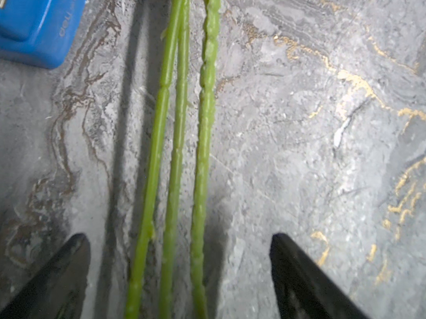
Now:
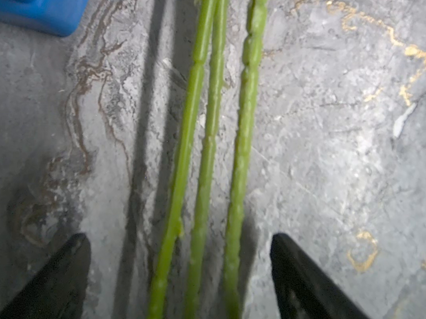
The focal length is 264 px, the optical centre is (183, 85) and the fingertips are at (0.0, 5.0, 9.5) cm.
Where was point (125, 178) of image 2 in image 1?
[106, 195]
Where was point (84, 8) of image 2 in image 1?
[70, 44]
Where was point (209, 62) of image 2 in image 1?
[175, 86]
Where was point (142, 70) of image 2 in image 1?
[121, 96]
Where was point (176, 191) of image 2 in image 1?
[147, 199]
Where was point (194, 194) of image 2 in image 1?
[165, 203]
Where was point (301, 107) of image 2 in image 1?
[258, 124]
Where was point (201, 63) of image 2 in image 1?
[167, 87]
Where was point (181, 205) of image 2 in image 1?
[152, 211]
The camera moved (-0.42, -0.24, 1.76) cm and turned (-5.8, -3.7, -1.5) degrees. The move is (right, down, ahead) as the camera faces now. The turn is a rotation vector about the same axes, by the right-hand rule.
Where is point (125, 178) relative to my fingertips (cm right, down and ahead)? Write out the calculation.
Match in image 1: (106, 195)
Lens distortion: small, but non-square pixels can throw off triangulation
Depth ~ 11.2 cm
Right of the camera ~ -2.5 cm
Down from the camera ~ 3.7 cm
From the fingertips = (right, down, depth) - fingertips = (-2.5, 3.7, 11.2) - (0.0, 5.0, 9.5) = (-2.5, -1.3, 1.7) cm
Would the fingertips close on that exact spot? no
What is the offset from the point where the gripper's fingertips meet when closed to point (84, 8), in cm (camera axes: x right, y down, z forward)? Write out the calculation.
Match in image 1: (70, 44)
Lens distortion: small
Corrected for the turn = (70, 44) rotated by (5.8, 3.7, 1.5) degrees = (89, 15)
Parallax in y = 15 - 8 = 7 px, too small to triangulate
Depth ~ 10.9 cm
Right of the camera ~ -4.1 cm
Down from the camera ~ -3.0 cm
From the fingertips = (right, down, depth) - fingertips = (-4.1, -3.0, 10.9) - (0.0, 5.0, 9.5) = (-4.1, -8.0, 1.4) cm
Would the fingertips close on that exact spot? no
